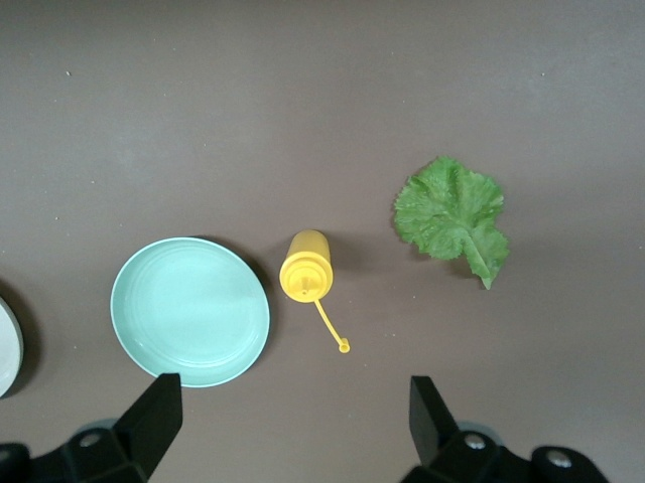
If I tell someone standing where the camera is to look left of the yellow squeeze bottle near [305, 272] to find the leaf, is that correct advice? no
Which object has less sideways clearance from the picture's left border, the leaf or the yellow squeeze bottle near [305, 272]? the yellow squeeze bottle
